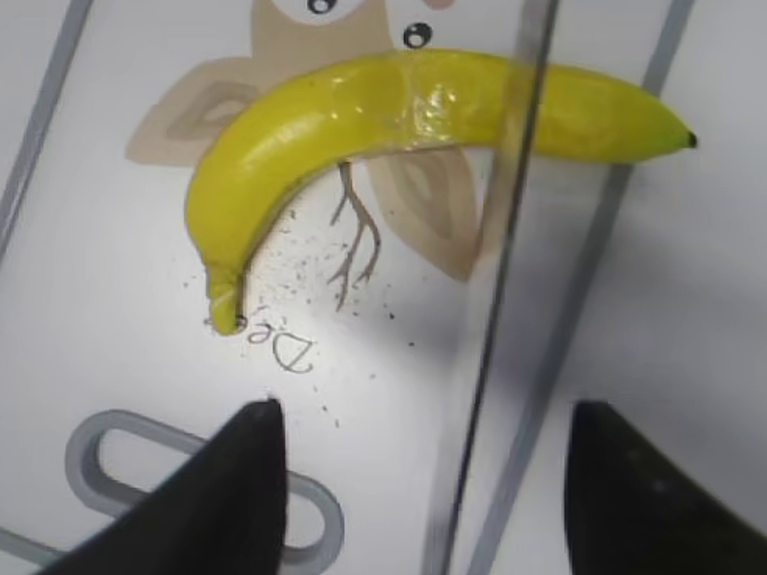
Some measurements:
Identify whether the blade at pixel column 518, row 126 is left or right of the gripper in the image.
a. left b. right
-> b
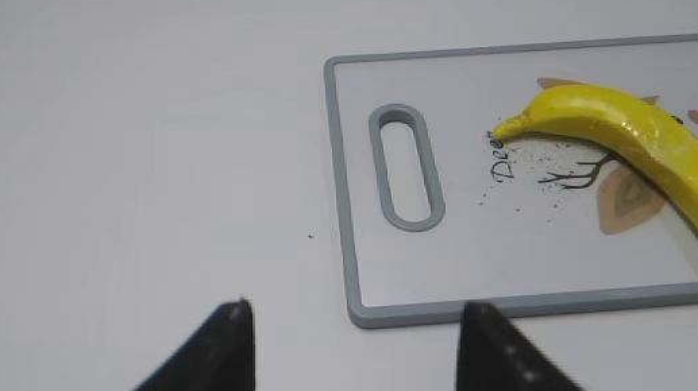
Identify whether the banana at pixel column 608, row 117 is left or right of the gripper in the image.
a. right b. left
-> a
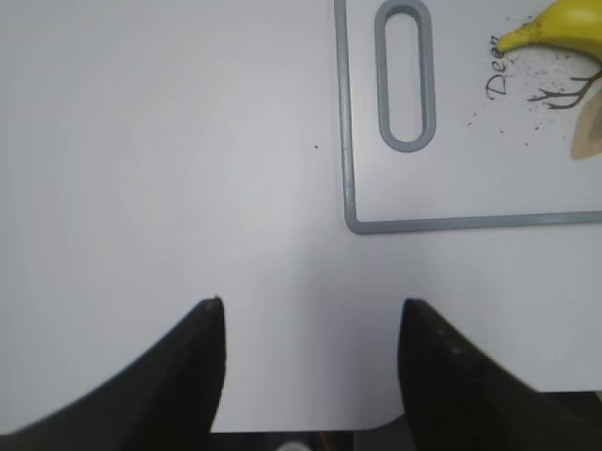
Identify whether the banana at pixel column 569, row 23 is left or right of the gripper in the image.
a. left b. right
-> b
